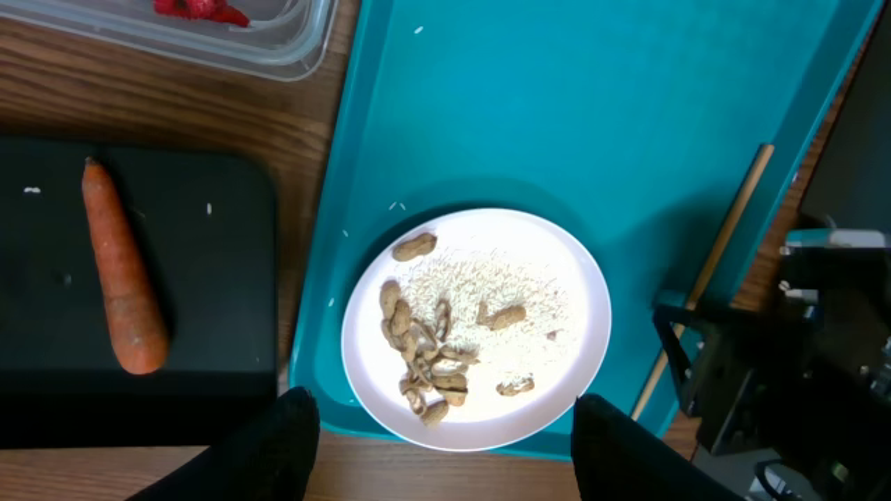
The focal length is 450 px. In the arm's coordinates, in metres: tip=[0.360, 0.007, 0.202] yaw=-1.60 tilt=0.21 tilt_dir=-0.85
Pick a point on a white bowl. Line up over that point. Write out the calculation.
White bowl: at (524, 235)
Spot straight below the gripper: (394, 206)
Error right in the image ≈ 0.086 m
Error up in the image ≈ -0.022 m
Image right, in the arm's axes = (cos(yaw), sin(yaw)) = (cos(-1.60), sin(-1.60)) = (-0.029, -1.000)
Image up, in the arm's axes = (-sin(yaw), cos(yaw)) = (1.000, -0.029)
Move = error right × image right + error up × image up = 0.086 × (-0.029, -1.000) + (-0.022) × (1.000, -0.029) = (-0.024, -0.085) m
Goal = tip + move = (0.360, 0.007) + (-0.024, -0.085) = (0.336, -0.078) m
Distance to move = √((-0.024)² + (-0.085)²) = 0.088 m
Lined up to begin with (within 0.02 m)? 0.088 ≥ 0.02, so no
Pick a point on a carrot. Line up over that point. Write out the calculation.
Carrot: at (137, 331)
Spot straight below the gripper: (394, 206)
Error right in the image ≈ -0.154 m
Error up in the image ≈ -0.066 m
Image right, in the arm's axes = (cos(yaw), sin(yaw)) = (cos(-1.60), sin(-1.60)) = (-0.029, -1.000)
Image up, in the arm's axes = (-sin(yaw), cos(yaw)) = (1.000, -0.029)
Move = error right × image right + error up × image up = -0.154 × (-0.029, -1.000) + (-0.066) × (1.000, -0.029) = (-0.062, 0.156) m
Goal = tip + move = (0.360, 0.007) + (-0.062, 0.156) = (0.298, 0.163) m
Distance to move = √((-0.062)² + 0.156²) = 0.168 m
Lined up to begin with (within 0.02 m)? 0.168 ≥ 0.02, so no
